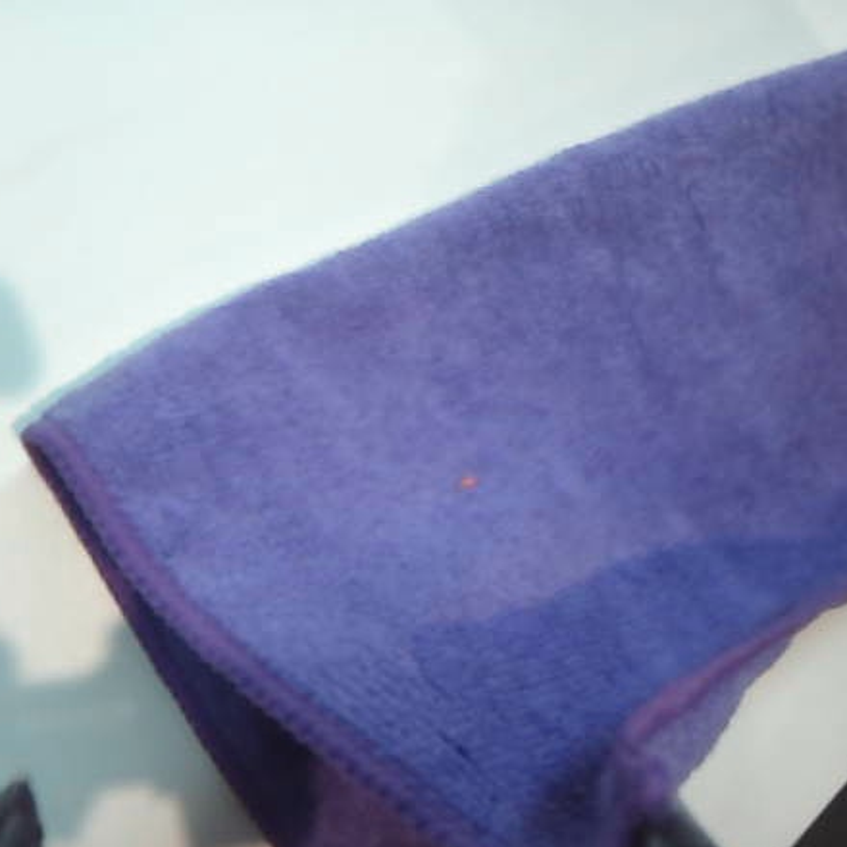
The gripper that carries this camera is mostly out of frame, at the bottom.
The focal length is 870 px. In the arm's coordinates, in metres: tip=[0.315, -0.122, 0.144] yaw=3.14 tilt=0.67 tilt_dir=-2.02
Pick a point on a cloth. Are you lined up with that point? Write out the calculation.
Cloth: pixel (459, 518)
Going straight down, the gripper lands at: (221, 675)
Error right in the picture ≈ 0.054 m
Error up in the picture ≈ 0.035 m
Picture right, in the arm's axes = (cos(yaw), sin(yaw)) = (cos(3.14), sin(3.14)) = (-1.000, 0.002)
Picture up, in the arm's axes = (-sin(yaw), cos(yaw)) = (-0.002, -1.000)
Move = error right × picture right + error up × picture up = 0.054 × (-1.000, 0.002) + 0.035 × (-0.002, -1.000) = (-0.054, -0.035) m
Target = tip + move = (0.315, -0.122) + (-0.054, -0.035) = (0.261, -0.157) m
Length of the move = √((-0.054)² + (-0.035)²) = 0.064 m
Lined up (within 0.02 m)? 0.064 ≥ 0.02, so no
